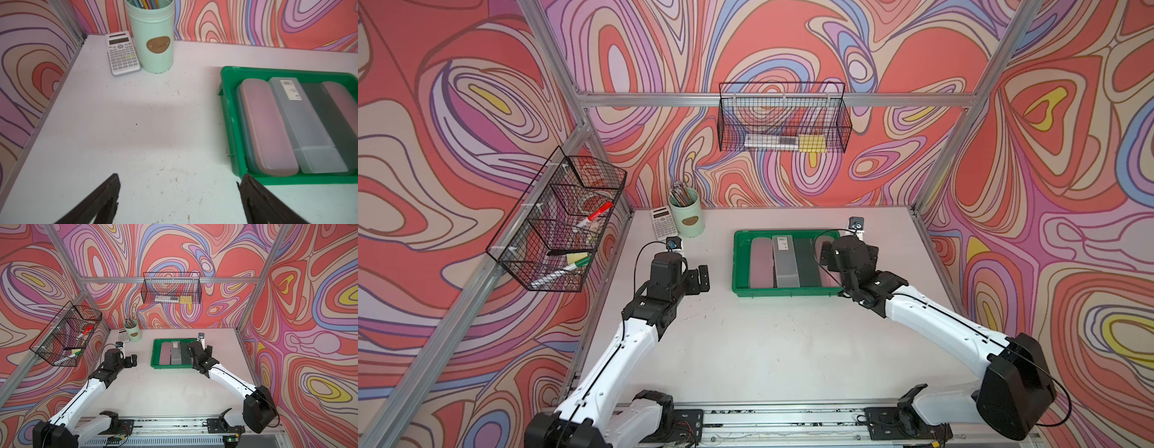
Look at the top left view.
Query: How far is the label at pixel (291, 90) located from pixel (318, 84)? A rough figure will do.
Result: I get 4 inches.
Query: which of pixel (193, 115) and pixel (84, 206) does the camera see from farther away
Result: Pixel (193, 115), by depth.
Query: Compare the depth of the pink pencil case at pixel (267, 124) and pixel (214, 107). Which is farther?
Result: Pixel (214, 107) is further away.
